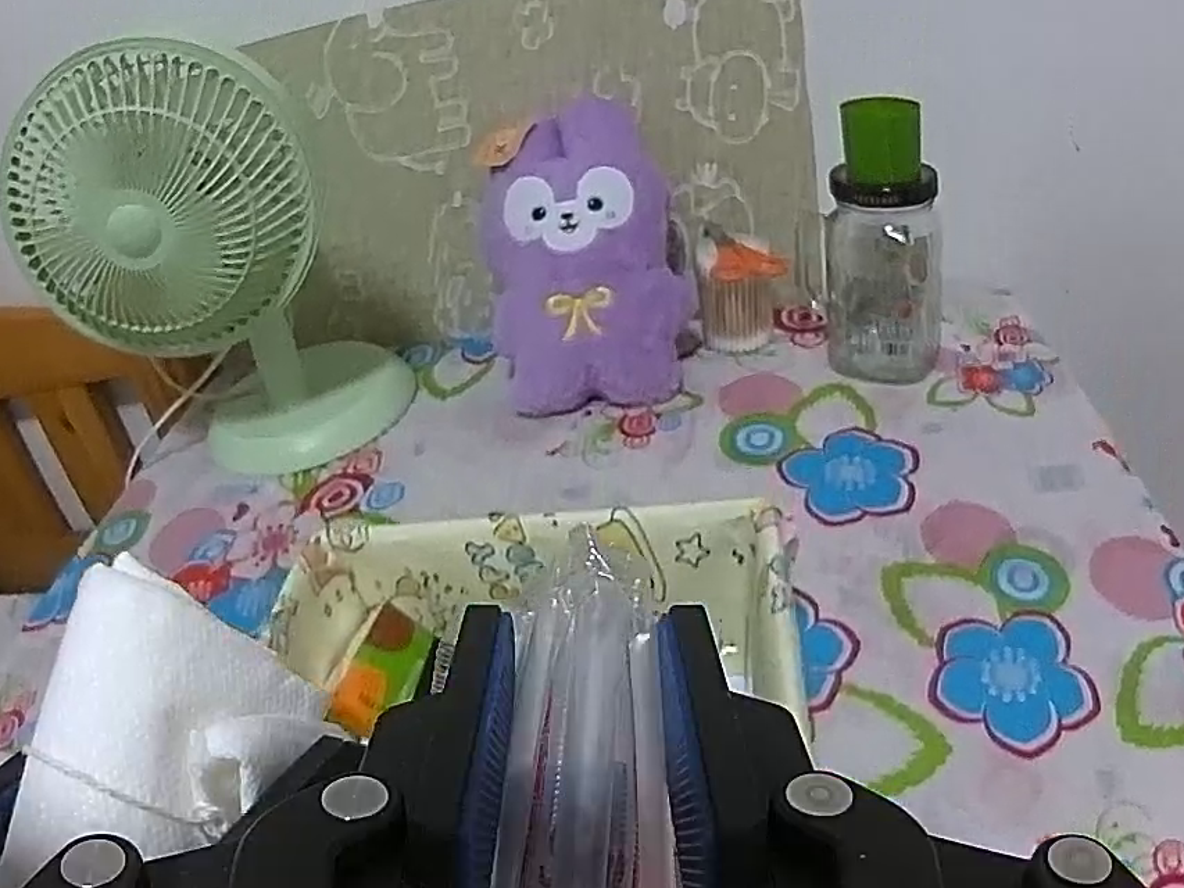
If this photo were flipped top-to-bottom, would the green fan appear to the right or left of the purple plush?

left

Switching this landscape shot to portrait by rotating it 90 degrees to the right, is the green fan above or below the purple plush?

above

